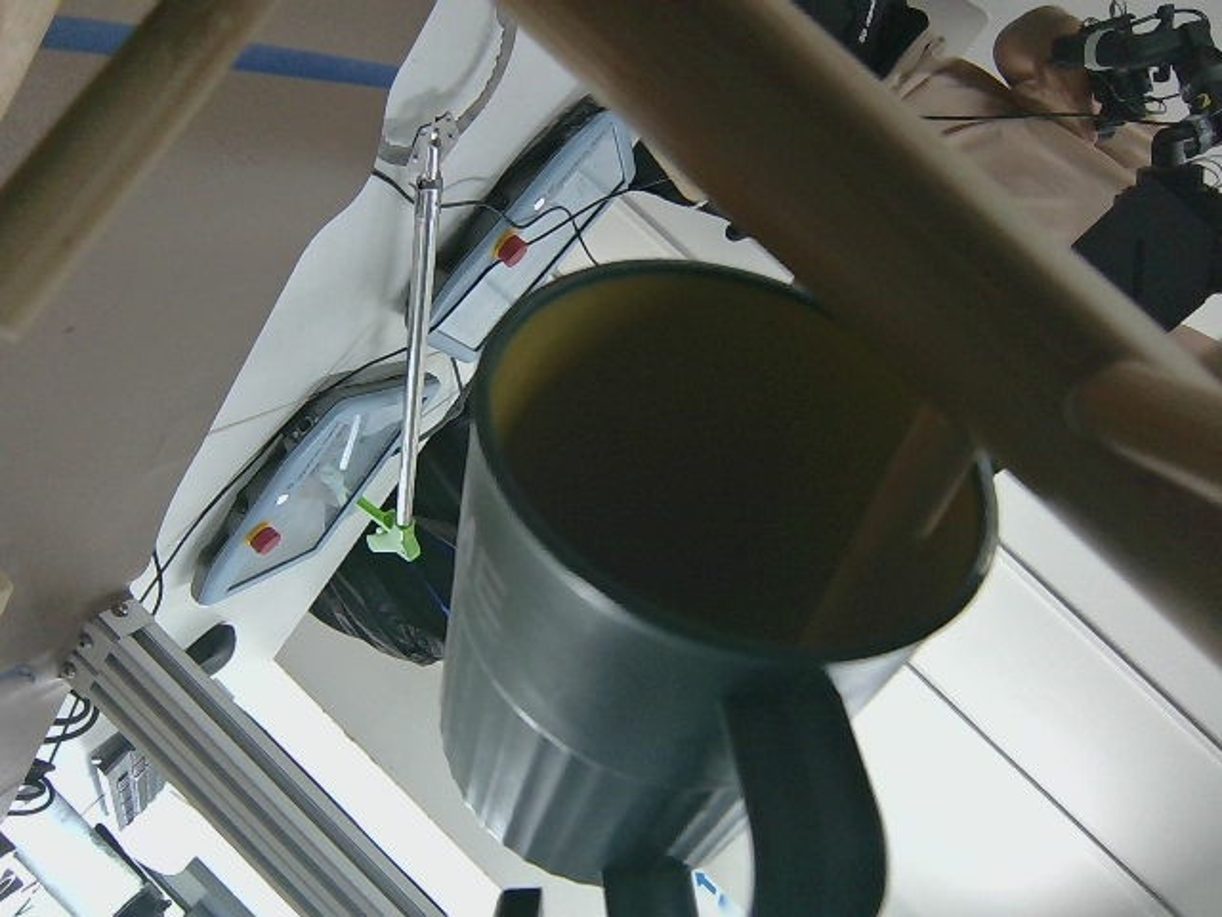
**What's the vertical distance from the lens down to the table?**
8.3 inches

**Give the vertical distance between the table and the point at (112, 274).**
0.0 inches

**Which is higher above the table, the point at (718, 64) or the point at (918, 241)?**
The point at (918, 241)

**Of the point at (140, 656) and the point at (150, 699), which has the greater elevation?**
The point at (150, 699)

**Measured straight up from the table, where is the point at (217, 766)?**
4.7 inches

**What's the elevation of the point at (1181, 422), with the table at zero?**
9.5 inches

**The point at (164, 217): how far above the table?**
0.0 inches

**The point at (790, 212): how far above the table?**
7.7 inches

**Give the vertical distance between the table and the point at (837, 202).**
7.9 inches

